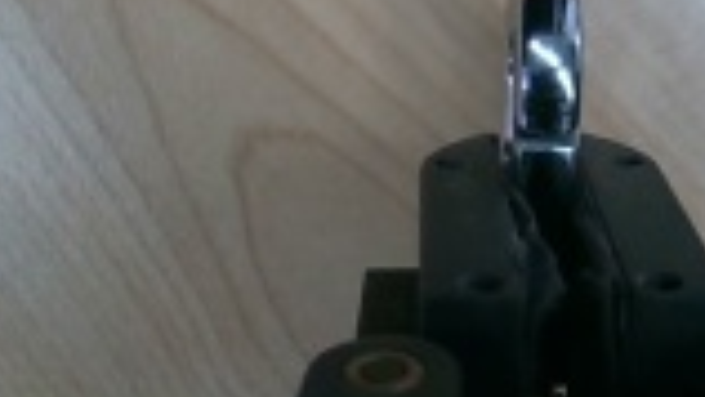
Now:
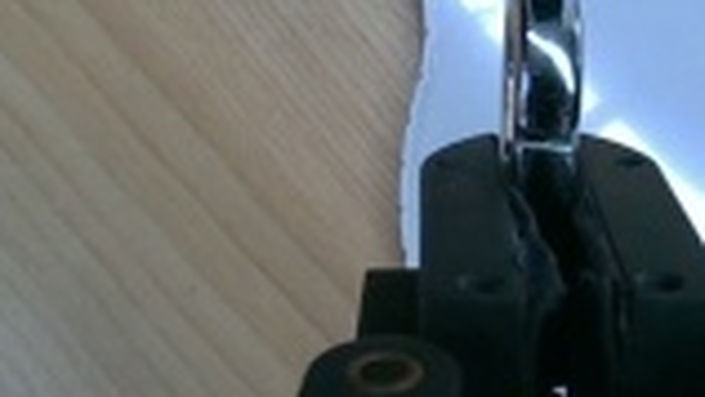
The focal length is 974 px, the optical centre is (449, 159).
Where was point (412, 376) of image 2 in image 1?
on the gripper
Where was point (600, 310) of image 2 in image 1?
on the gripper
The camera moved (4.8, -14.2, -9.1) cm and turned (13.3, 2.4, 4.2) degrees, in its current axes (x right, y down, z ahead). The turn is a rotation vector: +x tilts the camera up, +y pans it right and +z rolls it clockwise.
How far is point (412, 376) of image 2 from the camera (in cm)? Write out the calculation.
In image 1: it moves with the camera, so can't triangulate
Estimated depth ≈ 7.2 cm
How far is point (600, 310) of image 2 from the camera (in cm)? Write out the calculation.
In image 1: it moves with the camera, so can't triangulate
Estimated depth ≈ 8.3 cm
